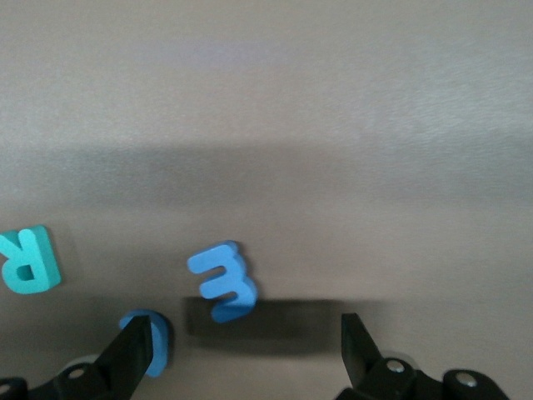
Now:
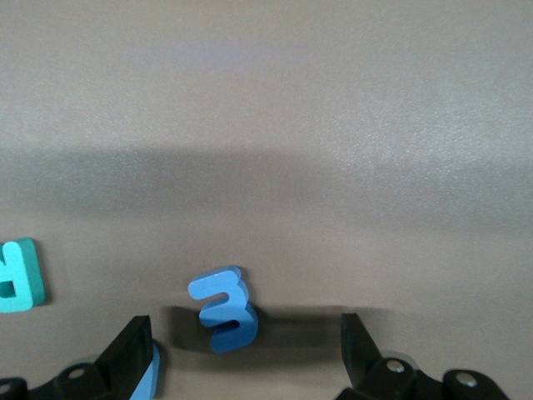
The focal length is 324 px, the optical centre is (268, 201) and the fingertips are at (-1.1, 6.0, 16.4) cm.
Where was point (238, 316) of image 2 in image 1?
[236, 288]
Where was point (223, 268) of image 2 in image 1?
[219, 243]
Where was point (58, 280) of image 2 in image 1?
[70, 263]
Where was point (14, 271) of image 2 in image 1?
[30, 255]
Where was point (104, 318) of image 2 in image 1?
[115, 297]
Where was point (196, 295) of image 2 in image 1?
[195, 269]
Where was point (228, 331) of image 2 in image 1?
[228, 302]
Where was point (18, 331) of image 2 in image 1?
[40, 310]
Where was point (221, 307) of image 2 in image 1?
[220, 281]
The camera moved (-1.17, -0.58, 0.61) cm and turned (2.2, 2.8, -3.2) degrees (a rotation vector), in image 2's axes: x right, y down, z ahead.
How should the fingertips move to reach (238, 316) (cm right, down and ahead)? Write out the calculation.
Match in image 1: (236, 288)
Lens distortion: small
Without the rotation = (236, 288) rotated by (-2.2, -2.8, 3.2) degrees = (214, 300)
Disparity in x = 214 − 238 = -24 px
Pixels from centre = 214 − 268 = -54 px
Depth = (focal length × move right − pixels from centre × move ahead) ÷ disparity = (324 × (-1.17) − (-54) × 0.61) ÷ (-24) = (-379.08 − (-32.94)) ÷ (-24) = -346.14 ÷ (-24) = 14.4 cm
Right of the camera = (x − centre x) × depth ÷ focal length = (238 − 268) × 14.4 ÷ 324 = -1.3 cm
Down from the camera = (y − centre y) × depth ÷ focal length = (316 − 201) × 14.4 ÷ 324 = 5.1 cm
From the fingertips = (right, down, depth) − fingertips = (-1.3, 5.1, 14.4) − (-1.1, 6.0, 16.4) = (-0.2, -0.9, -2.0) cm
Between the fingers? maybe
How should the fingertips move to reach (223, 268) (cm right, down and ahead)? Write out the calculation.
Match in image 1: (219, 243)
Lens distortion: small
Without the rotation = (219, 243) rotated by (-2.2, -2.8, 3.2) degrees = (200, 253)
Disparity in x = 200 − 223 = -23 px
Pixels from centre = 200 − 268 = -68 px
Depth = (focal length × move right − pixels from centre × move ahead) ÷ disparity = (324 × (-1.17) − (-68) × 0.61) ÷ (-23) = (-379.08 − (-41.48)) ÷ (-23) = -337.6 ÷ (-23) = 14.7 cm
Right of the camera = (x − centre x) × depth ÷ focal length = (223 − 268) × 14.7 ÷ 324 = -2.0 cm
Down from the camera = (y − centre y) × depth ÷ focal length = (268 − 201) × 14.7 ÷ 324 = 3.0 cm
From the fingertips = (right, down, depth) − fingertips = (-2.0, 3.0, 14.7) − (-1.1, 6.0, 16.4) = (-0.9, -3.0, -1.7) cm
Between the fingers? no
